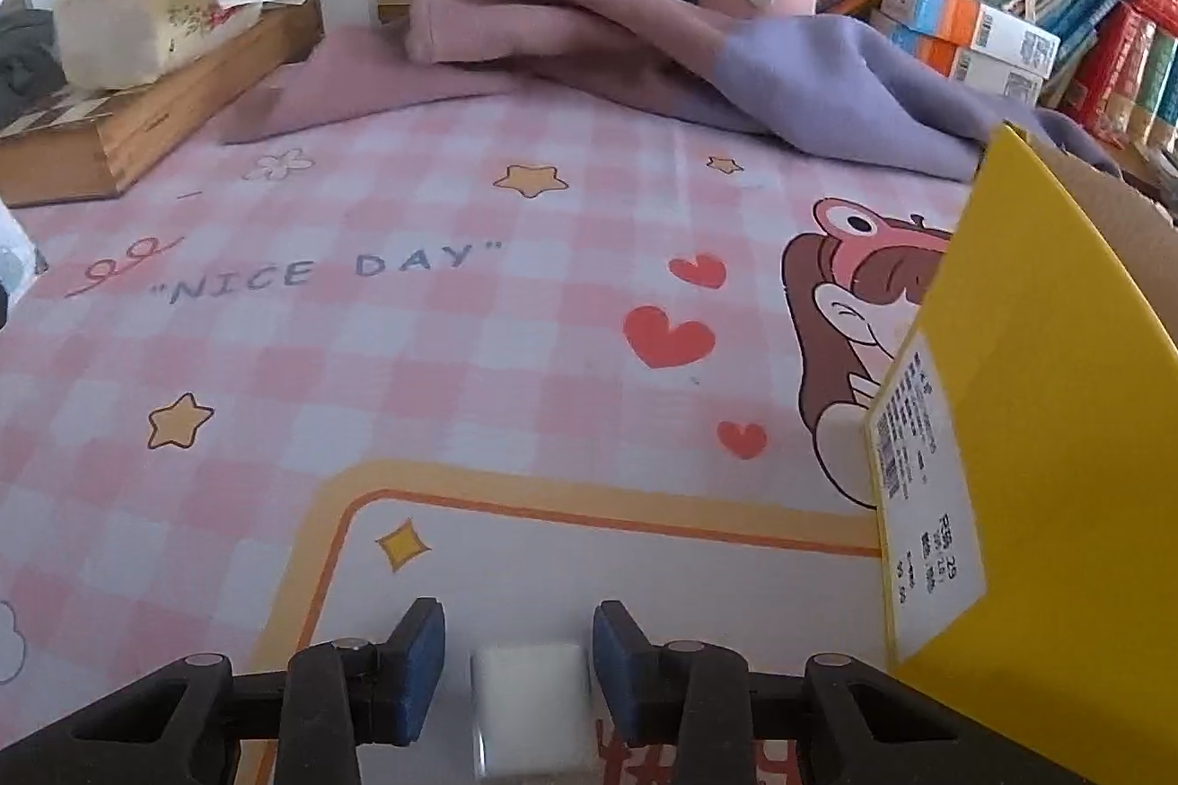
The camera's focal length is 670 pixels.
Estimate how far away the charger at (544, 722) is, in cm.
13.5
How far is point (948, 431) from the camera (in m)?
0.148
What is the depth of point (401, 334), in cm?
23.8
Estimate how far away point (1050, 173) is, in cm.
10.4
